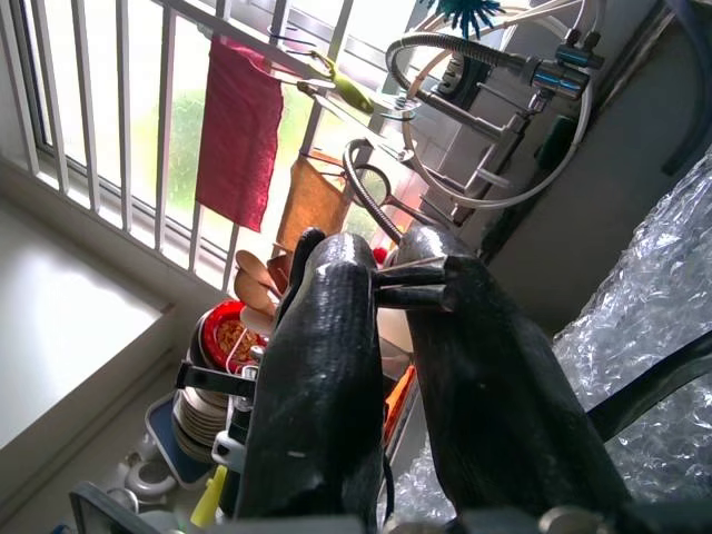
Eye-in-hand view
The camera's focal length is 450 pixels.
Of the surface at column 642, row 334 and the surface at column 258, row 120, which sits deeper in the scene? Reply in plain English.

The surface at column 258, row 120 is deeper.

I'd like the distance from the camera to the surface at column 660, row 258. I need it in millimeters. Reply in plain English.

The camera is 142 mm from the surface at column 660, row 258.

Which is nearest the camera out of the surface at column 642, row 106 and the surface at column 593, row 369? Reply in plain English.

the surface at column 593, row 369

distance camera the surface at column 359, row 111
I need it in millimeters. Reply in plain English.

About 656 mm from the camera.

Tell me the distance between the surface at column 642, row 106 and the surface at column 359, row 111. I need it in millimeters. Reply in plain English.

Around 357 mm, point to point.

What's the distance to the surface at column 581, row 67 from the camera position (millimeters)? Reply in plain English.

Roughly 367 mm.

